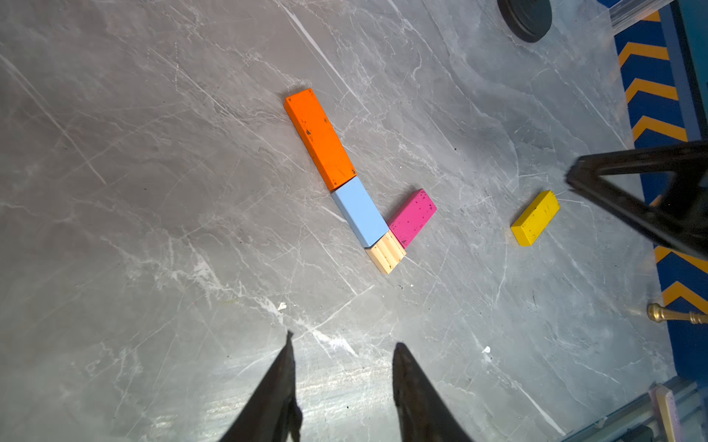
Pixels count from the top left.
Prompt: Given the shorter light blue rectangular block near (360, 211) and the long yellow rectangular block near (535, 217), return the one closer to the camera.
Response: the shorter light blue rectangular block

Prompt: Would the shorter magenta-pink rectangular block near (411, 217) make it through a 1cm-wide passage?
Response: no

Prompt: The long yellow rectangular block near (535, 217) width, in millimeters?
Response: approximately 37mm

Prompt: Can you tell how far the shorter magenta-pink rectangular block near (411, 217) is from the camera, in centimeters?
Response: approximately 25.9cm

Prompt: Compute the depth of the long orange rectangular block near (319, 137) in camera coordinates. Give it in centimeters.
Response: approximately 23.1cm

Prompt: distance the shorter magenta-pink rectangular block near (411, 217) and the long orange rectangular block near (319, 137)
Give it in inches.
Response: approximately 4.7in

